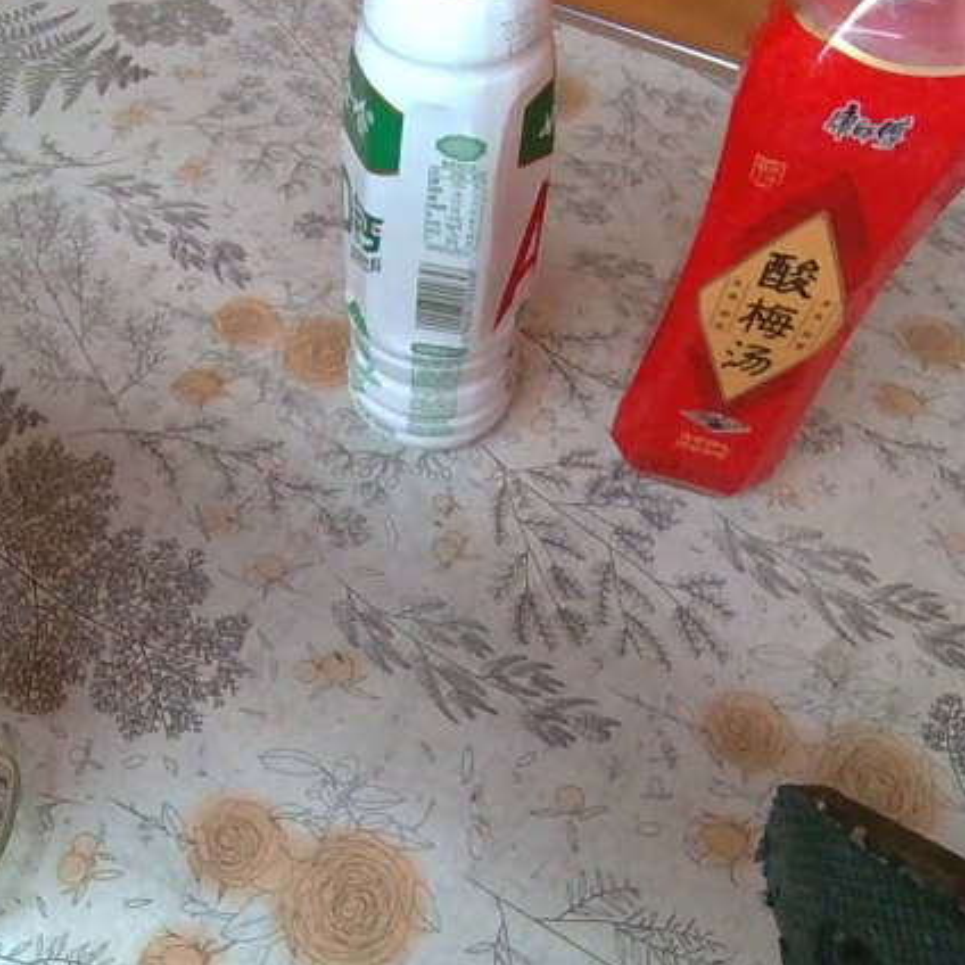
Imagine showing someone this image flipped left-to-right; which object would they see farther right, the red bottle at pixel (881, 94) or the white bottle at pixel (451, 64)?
the white bottle
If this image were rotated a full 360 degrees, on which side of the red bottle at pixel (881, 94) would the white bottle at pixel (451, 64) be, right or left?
left
